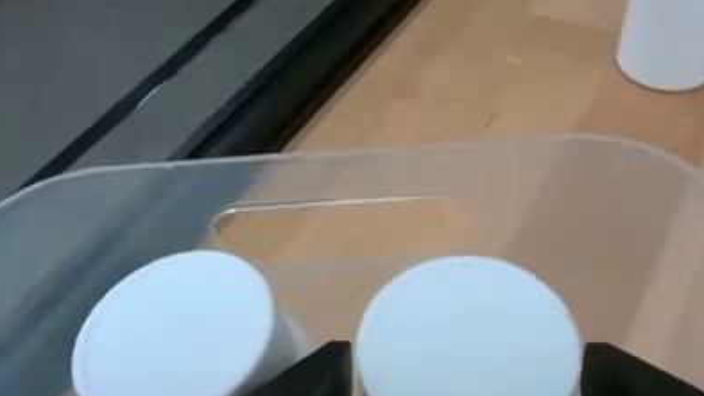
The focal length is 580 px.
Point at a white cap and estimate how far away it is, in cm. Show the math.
Location: (470, 346)
Edges: (355, 353), (581, 353)
Apparent size = 581 - 355 = 226 px
True size ≈ 3.6 cm
Depth = focal length · true size / apparent size = 580 · 3.6 / 226 = 9.2 cm
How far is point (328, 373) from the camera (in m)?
0.089
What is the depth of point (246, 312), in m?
0.096
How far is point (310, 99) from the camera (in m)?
0.237
